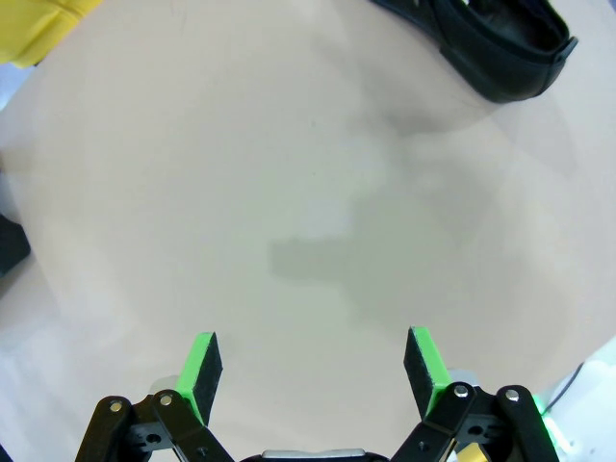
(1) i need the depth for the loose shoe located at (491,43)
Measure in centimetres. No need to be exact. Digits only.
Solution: 18
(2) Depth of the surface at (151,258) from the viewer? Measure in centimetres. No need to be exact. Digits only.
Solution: 31
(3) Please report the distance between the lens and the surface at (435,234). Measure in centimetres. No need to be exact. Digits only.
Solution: 28
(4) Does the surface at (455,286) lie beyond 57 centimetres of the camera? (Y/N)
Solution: N.
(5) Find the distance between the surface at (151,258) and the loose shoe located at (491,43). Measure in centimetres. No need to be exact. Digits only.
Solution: 33
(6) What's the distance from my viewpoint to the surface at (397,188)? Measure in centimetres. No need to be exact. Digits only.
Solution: 27
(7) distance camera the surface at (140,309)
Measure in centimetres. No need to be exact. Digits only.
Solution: 32
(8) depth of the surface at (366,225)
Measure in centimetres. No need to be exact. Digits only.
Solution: 28
